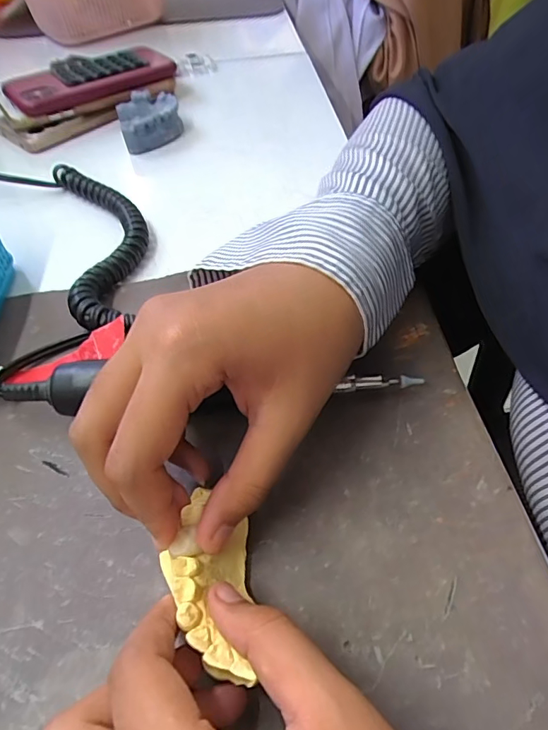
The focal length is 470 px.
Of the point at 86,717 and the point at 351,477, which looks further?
the point at 351,477

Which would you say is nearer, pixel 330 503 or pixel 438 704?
pixel 438 704

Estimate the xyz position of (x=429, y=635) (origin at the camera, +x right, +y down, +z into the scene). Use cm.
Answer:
(5.6, 9.8, 17.1)

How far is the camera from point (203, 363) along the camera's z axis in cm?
14.7

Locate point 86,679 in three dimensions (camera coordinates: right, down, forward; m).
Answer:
(-0.066, 0.111, 0.167)

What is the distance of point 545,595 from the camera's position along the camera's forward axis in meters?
0.178

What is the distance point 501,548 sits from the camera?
7.43 inches

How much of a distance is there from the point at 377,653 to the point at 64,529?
0.134 m

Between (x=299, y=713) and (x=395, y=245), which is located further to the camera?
(x=395, y=245)

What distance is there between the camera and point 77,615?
0.180 meters

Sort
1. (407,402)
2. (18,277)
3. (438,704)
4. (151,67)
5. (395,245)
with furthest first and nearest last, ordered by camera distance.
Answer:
(151,67) → (18,277) → (407,402) → (395,245) → (438,704)

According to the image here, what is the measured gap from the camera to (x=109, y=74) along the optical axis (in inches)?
17.13

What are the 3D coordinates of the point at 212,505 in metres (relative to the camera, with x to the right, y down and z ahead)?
(-0.022, 0.051, 0.170)

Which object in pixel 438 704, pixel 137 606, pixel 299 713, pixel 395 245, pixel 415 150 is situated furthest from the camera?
pixel 415 150

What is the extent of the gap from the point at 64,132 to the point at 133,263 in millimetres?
203

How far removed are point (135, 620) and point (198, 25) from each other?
0.676 metres

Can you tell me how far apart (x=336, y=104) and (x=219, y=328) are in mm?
746

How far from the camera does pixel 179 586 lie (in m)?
0.161

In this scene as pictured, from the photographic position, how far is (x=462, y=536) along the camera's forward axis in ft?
0.632

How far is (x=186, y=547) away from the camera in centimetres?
16.9

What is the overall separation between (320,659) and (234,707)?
0.040 metres

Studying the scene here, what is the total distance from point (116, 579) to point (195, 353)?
0.105 meters

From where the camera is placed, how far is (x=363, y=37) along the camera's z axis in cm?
72.1
